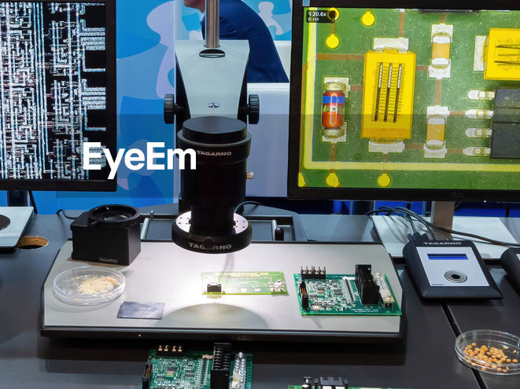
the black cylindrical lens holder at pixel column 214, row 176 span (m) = 0.16
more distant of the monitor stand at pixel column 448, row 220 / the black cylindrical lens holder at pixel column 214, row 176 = monitor stand
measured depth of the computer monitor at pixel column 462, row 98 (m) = 1.97
